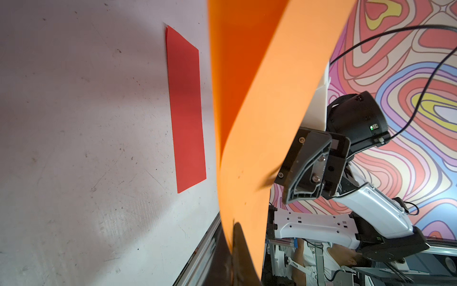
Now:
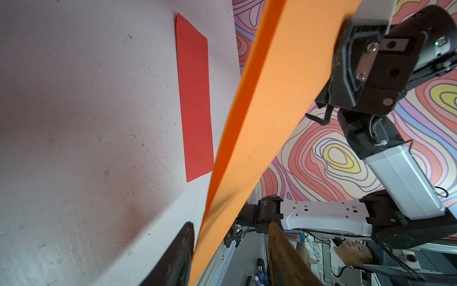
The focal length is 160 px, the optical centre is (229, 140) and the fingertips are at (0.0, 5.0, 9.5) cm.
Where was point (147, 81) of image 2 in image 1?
[137, 94]
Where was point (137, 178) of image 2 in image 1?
[126, 193]
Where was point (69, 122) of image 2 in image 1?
[54, 140]
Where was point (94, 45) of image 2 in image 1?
[81, 62]
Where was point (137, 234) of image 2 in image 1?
[126, 250]
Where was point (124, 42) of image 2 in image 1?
[112, 57]
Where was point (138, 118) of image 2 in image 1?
[127, 132]
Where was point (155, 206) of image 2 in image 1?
[145, 220]
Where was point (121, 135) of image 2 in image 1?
[109, 150]
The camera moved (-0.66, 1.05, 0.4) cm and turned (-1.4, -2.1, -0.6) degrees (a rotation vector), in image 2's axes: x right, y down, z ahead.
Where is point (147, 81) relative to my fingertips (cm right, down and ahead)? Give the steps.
Same point in image 1: (137, 94)
Lens distortion: small
Without the rotation = (137, 94) rotated by (1.4, 2.1, 0.6) degrees = (145, 90)
Disparity in y = 90 - 81 = 9 px, too small to triangulate
Estimated depth: about 23.4 cm
Right of the camera: about -11.9 cm
Down from the camera: about -8.1 cm
Offset = (right, down, depth) - fingertips = (-11.9, -8.1, 23.4) - (0.0, 5.0, 9.5) = (-11.9, -13.1, 13.9) cm
Between the fingers? no
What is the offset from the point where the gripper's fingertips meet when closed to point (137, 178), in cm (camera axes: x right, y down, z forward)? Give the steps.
Same point in image 1: (126, 193)
Lens distortion: small
Without the rotation = (126, 193) rotated by (1.4, 2.1, 0.6) degrees = (134, 187)
Disparity in y = 187 - 178 = 9 px, too small to triangulate
Estimated depth: about 21.1 cm
Right of the camera: about -12.1 cm
Down from the camera: about 4.7 cm
Offset = (right, down, depth) - fingertips = (-12.1, 4.7, 21.1) - (0.0, 5.0, 9.5) = (-12.1, -0.3, 11.6) cm
Between the fingers? no
